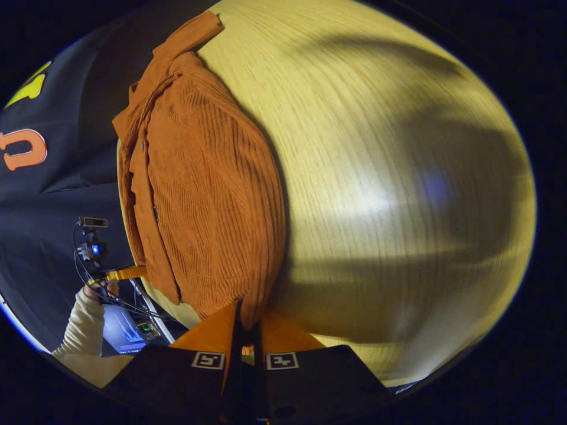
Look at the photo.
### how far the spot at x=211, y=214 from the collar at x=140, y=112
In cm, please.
28.3

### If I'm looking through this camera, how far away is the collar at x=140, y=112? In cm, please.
21.1

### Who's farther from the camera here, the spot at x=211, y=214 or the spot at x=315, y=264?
spot at x=211, y=214

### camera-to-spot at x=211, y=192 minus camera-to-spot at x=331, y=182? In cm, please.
3.0

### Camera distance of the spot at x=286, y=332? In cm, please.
8.3

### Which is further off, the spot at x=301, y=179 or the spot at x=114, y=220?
spot at x=114, y=220

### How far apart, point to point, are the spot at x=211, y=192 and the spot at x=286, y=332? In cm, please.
11.3

